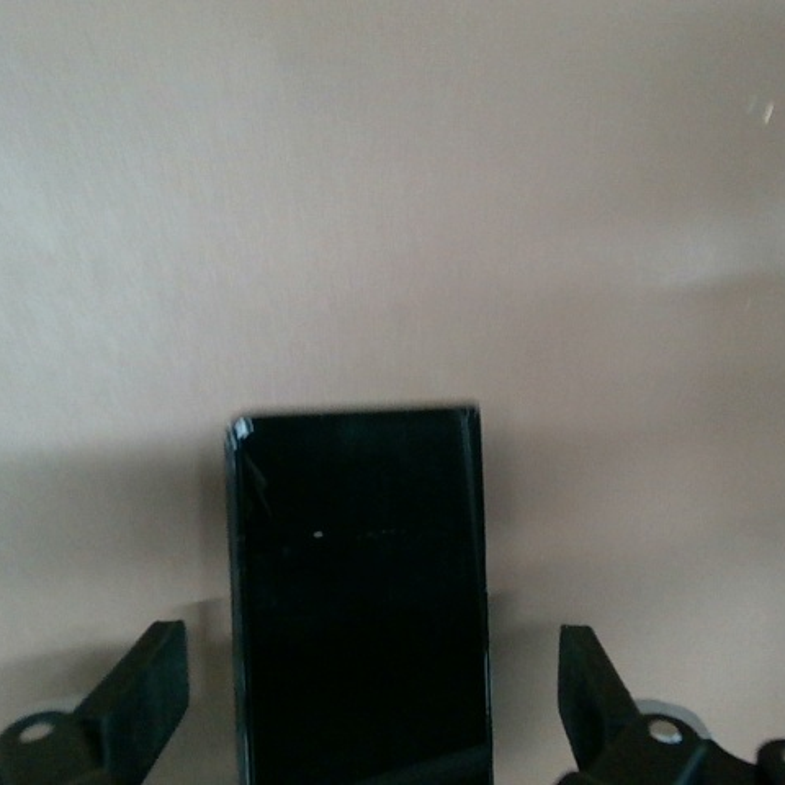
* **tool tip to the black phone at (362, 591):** 1.6 centimetres
